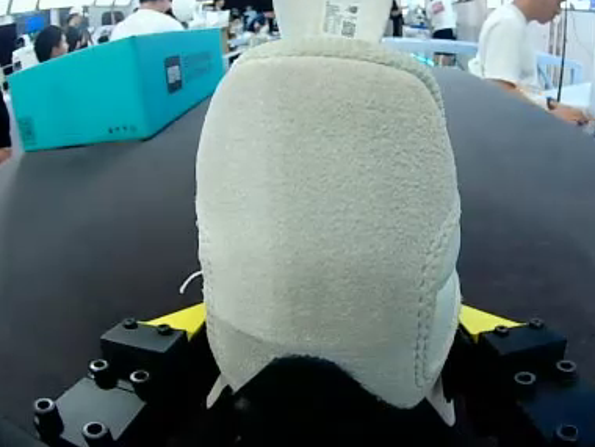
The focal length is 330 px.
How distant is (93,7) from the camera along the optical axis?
4352 millimetres

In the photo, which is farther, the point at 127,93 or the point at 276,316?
the point at 127,93

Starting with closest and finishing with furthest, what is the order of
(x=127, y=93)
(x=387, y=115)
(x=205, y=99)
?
(x=387, y=115), (x=127, y=93), (x=205, y=99)

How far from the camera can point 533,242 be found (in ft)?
0.587

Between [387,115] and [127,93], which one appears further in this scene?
[127,93]

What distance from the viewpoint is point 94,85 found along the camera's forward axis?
0.361m

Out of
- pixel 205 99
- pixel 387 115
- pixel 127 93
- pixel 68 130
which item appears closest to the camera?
pixel 387 115

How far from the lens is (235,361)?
7.5 centimetres

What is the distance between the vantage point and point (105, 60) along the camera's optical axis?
341 mm

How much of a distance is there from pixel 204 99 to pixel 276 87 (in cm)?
58.3

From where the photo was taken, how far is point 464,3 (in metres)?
3.571

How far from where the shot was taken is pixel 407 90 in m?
0.060

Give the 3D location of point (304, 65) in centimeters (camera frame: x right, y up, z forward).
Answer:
(0.1, 3.1, 6.1)

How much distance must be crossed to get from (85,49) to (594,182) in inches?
24.60

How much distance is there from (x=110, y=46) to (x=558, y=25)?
3.684 m

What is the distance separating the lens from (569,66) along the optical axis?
1.623 meters

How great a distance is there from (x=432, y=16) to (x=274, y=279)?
16.714 ft

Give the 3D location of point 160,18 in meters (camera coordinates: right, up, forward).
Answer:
(-0.662, 0.901, 1.211)

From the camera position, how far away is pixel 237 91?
0.214 ft

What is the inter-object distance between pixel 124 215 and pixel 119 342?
7.85 inches

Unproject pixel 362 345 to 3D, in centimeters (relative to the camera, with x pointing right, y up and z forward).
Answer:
(1.3, -2.6, 6.6)

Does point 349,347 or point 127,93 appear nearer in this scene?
point 349,347
